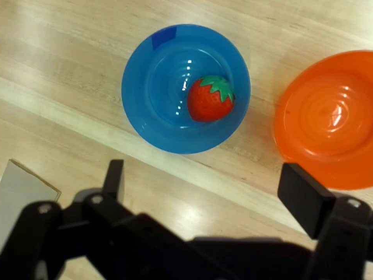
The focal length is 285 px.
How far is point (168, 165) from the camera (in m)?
0.339
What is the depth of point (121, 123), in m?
0.337
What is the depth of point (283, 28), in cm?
27.5
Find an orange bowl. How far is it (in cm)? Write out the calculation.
Position in the image: (333, 112)
Edges: (336, 55), (336, 189)
Size in the image = 189 - 55 = 134 px
Physical size ≈ 12.8 cm
Distance from the camera = focal length * physical size / size in the image = 285 * 12.8 / 134 = 27.2 cm
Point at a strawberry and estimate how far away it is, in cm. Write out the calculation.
Position in the image: (206, 104)
Edges: (187, 98), (234, 98)
Size in the image = 234 - 187 = 47 px
Physical size ≈ 4.4 cm
Distance from the camera = focal length * physical size / size in the image = 285 * 4.4 / 47 = 26.7 cm
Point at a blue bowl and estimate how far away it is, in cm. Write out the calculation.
Position in the image: (166, 96)
Edges: (186, 24), (186, 154)
Size in the image = 154 - 24 = 130 px
Physical size ≈ 13.1 cm
Distance from the camera = focal length * physical size / size in the image = 285 * 13.1 / 130 = 28.7 cm
